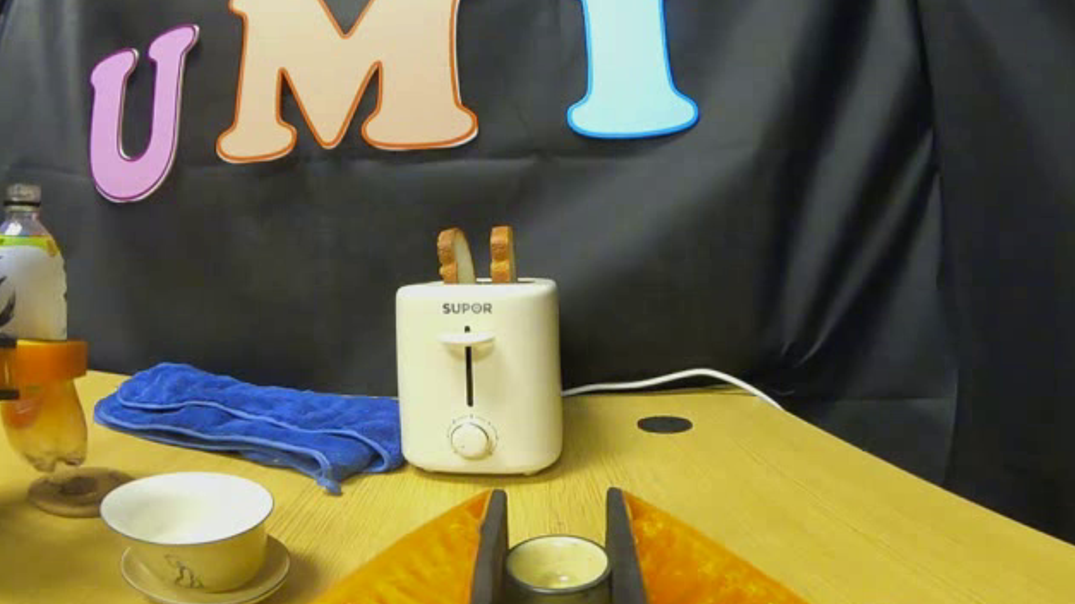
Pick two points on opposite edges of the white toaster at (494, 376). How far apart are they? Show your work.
Actual span ≈ 13.4 cm
Edge pixels: (398, 380), (560, 374)
Span in the image = sqrt((560 - 398)^2 + (380 - 374)^2) = 162 px
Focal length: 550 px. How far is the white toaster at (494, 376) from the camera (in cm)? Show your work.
Depth = focal length * actual span / span in the image = 550 * 13.4 / 162 = 45.5 cm
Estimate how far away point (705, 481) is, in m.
0.401
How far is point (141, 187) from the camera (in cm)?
75.3
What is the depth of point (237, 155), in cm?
73.6
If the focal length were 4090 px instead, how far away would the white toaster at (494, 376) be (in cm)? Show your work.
Depth = focal length * actual span / span in the image = 4090 * 13.4 / 162 = 338.3 cm
